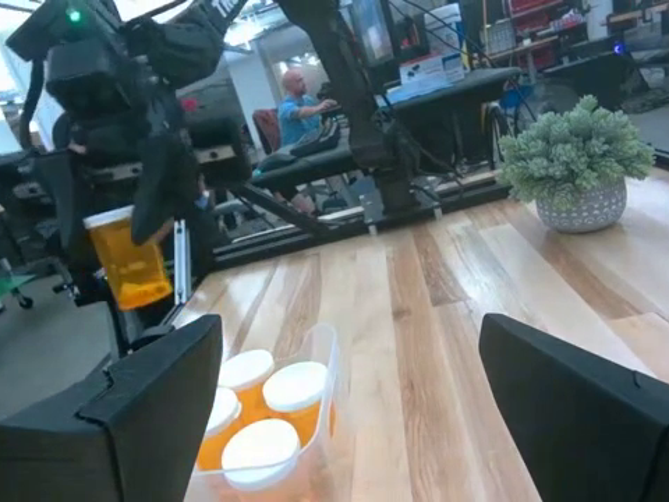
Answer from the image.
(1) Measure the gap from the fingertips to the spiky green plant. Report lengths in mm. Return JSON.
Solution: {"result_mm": 449}
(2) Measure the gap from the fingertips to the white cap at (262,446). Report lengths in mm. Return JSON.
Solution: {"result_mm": 179}
